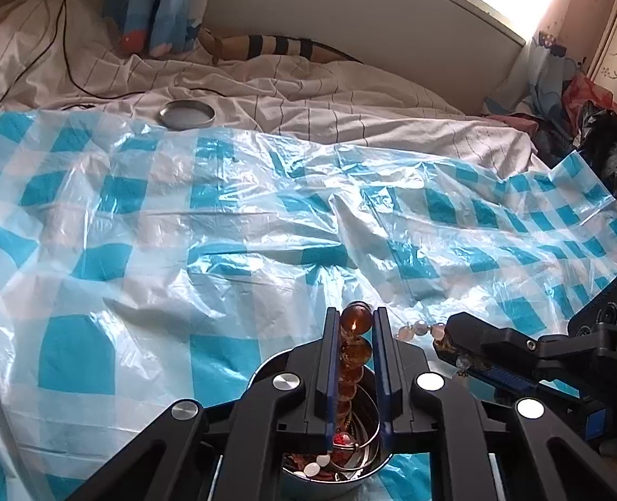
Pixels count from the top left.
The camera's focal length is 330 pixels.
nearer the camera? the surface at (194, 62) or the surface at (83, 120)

the surface at (83, 120)

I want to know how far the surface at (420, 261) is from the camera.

0.373 m

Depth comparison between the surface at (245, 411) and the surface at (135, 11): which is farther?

the surface at (135, 11)

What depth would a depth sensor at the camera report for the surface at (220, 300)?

0.259 m

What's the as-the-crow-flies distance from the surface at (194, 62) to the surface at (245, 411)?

0.763 m

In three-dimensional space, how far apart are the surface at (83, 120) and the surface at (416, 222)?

0.519 m

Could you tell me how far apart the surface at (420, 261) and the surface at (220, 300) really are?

0.234 m

